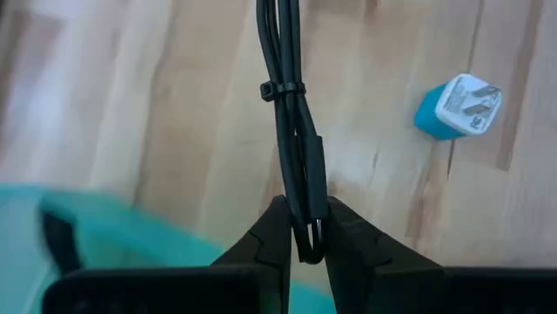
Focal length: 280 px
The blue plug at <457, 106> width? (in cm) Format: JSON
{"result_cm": 3.9}

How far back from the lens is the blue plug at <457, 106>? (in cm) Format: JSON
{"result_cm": 15.3}

